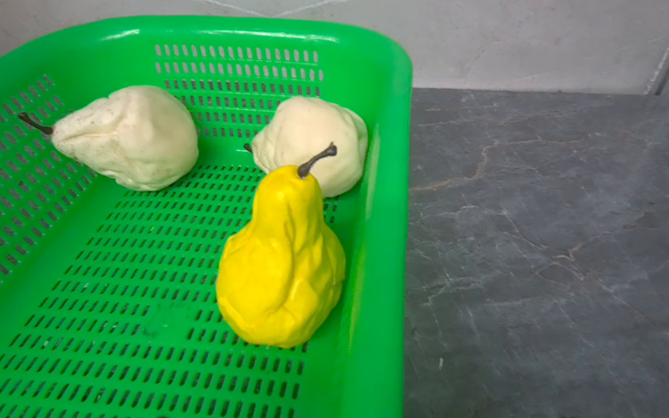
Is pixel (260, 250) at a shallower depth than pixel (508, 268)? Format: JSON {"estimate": true}
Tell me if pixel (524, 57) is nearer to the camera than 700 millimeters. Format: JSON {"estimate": true}
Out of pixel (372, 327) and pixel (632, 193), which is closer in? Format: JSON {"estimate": "pixel (372, 327)"}
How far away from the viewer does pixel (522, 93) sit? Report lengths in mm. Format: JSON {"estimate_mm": 394}
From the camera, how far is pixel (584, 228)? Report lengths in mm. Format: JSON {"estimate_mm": 262}
